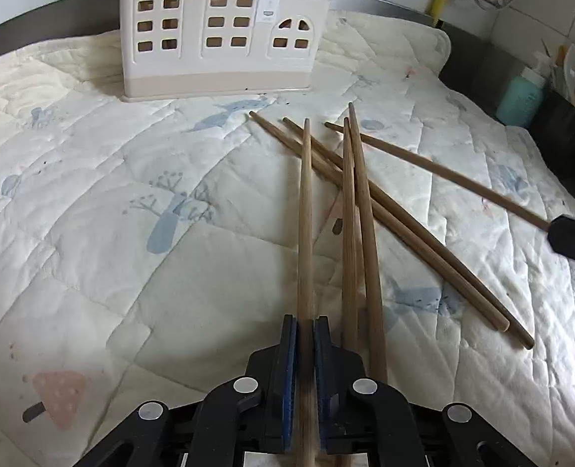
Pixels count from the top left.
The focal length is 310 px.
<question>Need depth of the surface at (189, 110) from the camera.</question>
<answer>Close to 0.235 m.</answer>
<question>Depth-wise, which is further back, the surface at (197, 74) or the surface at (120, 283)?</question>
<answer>The surface at (197, 74) is further away.</answer>
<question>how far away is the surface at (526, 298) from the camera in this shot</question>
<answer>It's about 0.152 m away.</answer>
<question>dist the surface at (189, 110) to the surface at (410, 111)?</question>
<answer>About 0.235 m apart.</answer>
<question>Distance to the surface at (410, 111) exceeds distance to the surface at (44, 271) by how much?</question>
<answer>Roughly 0.188 m farther from the camera.</answer>
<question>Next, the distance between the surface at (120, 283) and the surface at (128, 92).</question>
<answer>Roughly 0.203 m.</answer>
